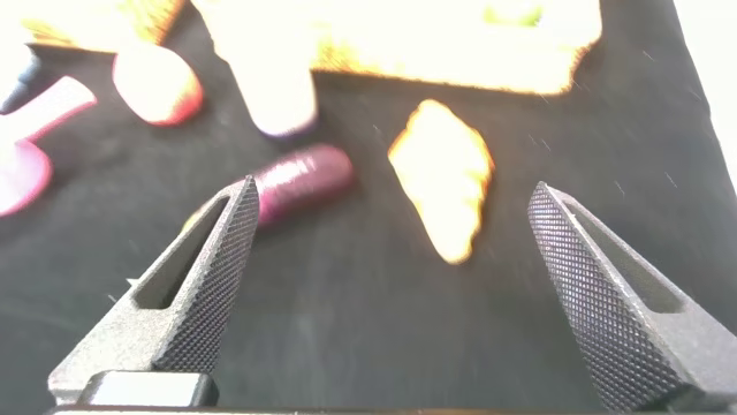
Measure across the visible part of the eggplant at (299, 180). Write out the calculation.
Actual span: about 4.3 cm
Endpoints: (289, 156), (308, 202)
Span in pixels = sqrt((308 - 289)^2 + (202 - 156)^2) = 50 px
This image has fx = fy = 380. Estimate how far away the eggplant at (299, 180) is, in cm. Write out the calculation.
Depth = focal length * actual span / span in pixels = 380 * 4.3 / 50 = 32.7 cm
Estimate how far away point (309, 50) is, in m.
0.399
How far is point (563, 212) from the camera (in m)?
0.109
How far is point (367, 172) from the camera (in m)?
0.355
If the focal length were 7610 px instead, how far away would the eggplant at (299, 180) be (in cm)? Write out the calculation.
Depth = focal length * actual span / span in pixels = 7610 * 4.3 / 50 = 654.5 cm
